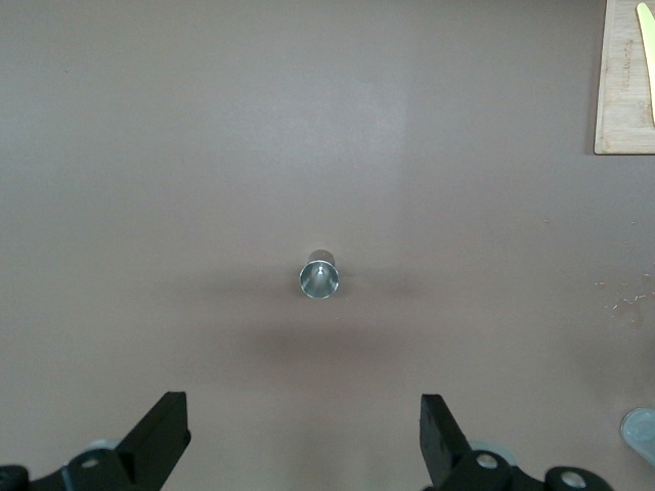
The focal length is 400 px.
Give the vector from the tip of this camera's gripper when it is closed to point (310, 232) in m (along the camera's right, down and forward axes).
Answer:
(-0.020, -0.087, 0.426)

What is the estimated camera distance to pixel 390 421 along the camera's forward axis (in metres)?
0.644

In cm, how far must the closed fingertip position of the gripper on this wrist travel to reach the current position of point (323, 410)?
51.3

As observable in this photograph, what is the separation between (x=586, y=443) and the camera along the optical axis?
65.9 cm

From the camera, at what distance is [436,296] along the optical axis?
0.611m

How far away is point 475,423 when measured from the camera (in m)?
0.649

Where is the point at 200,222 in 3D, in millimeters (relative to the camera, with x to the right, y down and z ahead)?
(-193, -40, 583)

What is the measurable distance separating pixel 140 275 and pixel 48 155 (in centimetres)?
21.2

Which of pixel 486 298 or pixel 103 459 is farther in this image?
pixel 486 298

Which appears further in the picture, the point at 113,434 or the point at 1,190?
the point at 113,434

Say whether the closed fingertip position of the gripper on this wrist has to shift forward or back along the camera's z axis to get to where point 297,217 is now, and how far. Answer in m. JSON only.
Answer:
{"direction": "forward", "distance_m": 0.421}

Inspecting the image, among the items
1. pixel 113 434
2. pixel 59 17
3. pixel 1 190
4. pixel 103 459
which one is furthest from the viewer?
pixel 113 434

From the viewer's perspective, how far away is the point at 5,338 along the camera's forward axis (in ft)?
1.983

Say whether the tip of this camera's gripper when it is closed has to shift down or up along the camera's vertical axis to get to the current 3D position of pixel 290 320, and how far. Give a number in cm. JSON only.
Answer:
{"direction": "down", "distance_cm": 4.7}

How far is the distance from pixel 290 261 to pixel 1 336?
459 millimetres

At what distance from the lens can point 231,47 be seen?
1.788 feet

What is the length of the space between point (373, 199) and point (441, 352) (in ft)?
0.869

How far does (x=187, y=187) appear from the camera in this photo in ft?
1.885

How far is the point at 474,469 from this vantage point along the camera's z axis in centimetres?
10.1

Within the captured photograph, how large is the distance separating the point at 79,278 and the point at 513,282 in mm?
661

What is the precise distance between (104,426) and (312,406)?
1.103ft

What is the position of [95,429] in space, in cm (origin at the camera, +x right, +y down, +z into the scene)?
(-38.0, 29.0, 63.3)

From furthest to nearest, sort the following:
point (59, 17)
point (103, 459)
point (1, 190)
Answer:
point (1, 190), point (59, 17), point (103, 459)

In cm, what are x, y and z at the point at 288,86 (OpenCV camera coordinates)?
(-6.1, -22.9, 55.5)

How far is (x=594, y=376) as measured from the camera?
2.100ft

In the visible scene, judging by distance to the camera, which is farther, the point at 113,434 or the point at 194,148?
the point at 113,434

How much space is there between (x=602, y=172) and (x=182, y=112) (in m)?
0.619
